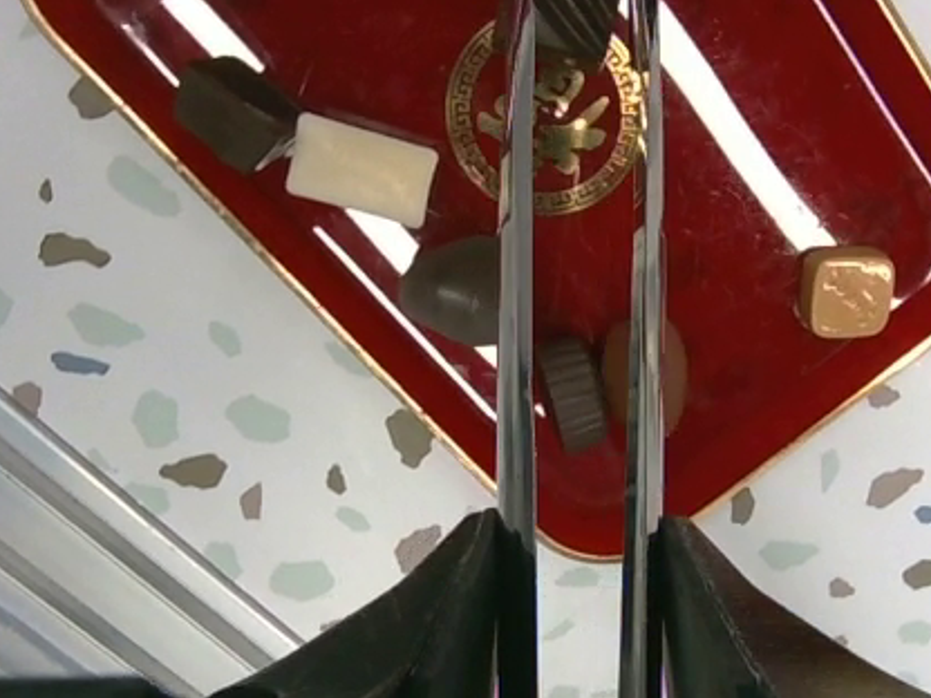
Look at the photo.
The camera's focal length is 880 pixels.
If you cut the photo in half but wanted to keep the light brown cube seen at (847, 289), which half would you keep, right or left? Return JSON. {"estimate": "right"}
Spin the picture half a turn in its own plane. Which side of the cream block seen at (363, 171) is the light brown cube seen at (847, 289) on then, left or right? Return JSON. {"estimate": "left"}
